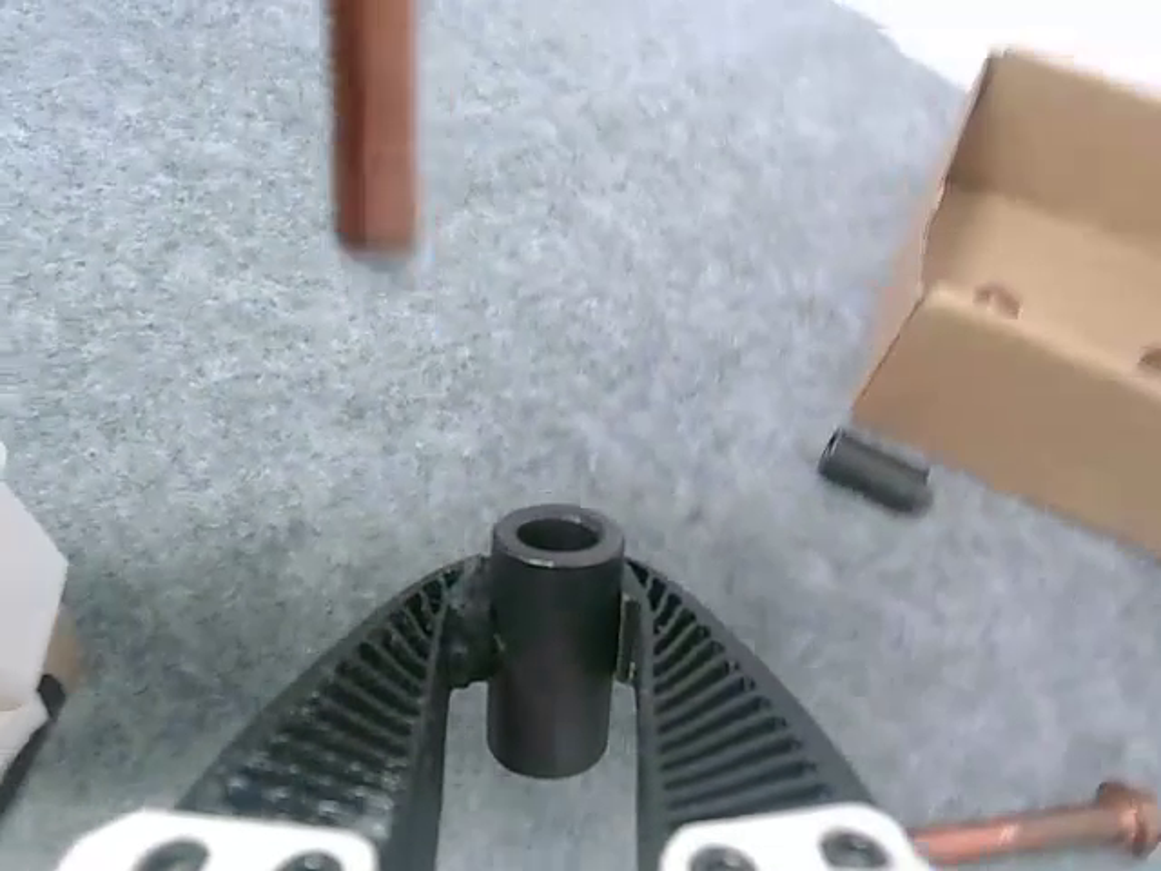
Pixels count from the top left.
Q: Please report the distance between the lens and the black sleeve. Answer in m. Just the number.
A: 0.120
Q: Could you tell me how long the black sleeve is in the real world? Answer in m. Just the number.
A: 0.043
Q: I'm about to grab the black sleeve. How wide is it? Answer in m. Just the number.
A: 0.018
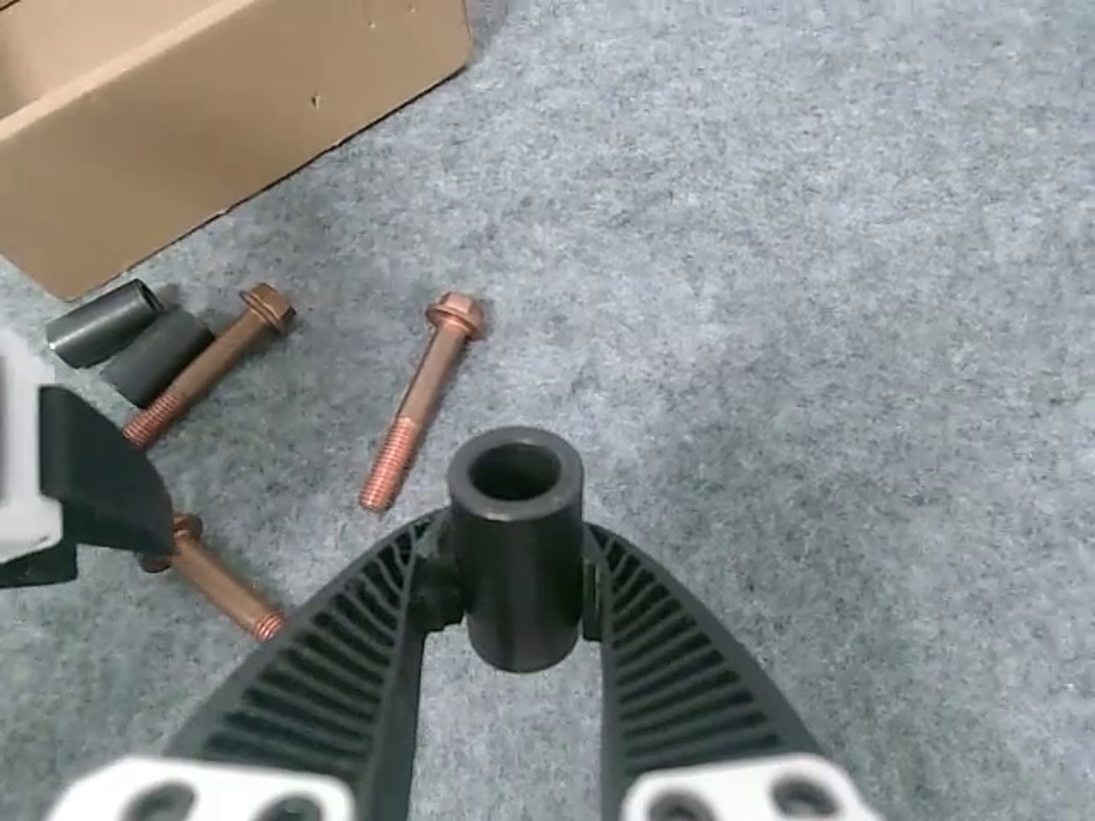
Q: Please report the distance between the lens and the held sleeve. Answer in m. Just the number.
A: 0.108
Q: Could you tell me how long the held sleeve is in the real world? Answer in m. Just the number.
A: 0.041
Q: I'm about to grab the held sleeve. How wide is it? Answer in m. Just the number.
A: 0.019
